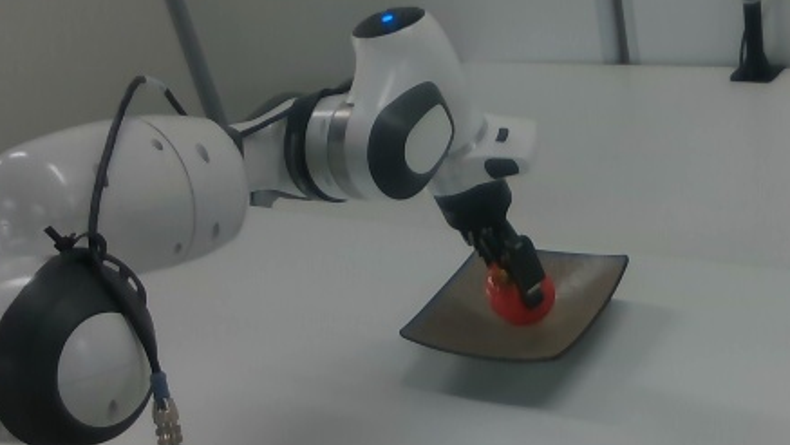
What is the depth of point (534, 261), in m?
1.129
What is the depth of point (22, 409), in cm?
62.6
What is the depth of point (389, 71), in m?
0.968
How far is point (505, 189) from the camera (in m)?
1.120
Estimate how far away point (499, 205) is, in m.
1.114
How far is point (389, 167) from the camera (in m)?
0.954
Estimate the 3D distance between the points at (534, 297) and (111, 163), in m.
0.545
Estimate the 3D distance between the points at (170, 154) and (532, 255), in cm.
45.2
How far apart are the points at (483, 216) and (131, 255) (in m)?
0.440
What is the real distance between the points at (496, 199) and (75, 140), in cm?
47.2
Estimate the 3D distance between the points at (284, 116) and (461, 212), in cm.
20.4
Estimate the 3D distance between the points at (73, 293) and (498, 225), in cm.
53.8
